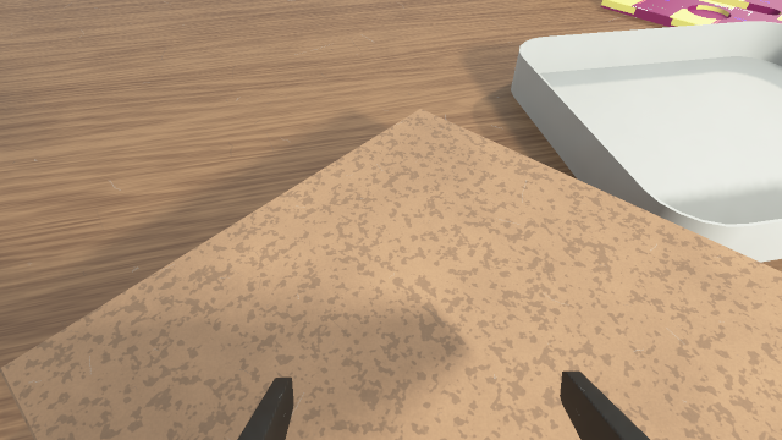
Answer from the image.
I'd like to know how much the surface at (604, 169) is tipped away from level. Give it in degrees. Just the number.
90
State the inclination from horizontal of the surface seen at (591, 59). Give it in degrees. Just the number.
90
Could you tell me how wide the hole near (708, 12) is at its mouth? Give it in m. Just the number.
0.039
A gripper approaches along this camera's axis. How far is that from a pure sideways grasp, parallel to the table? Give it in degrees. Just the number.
45
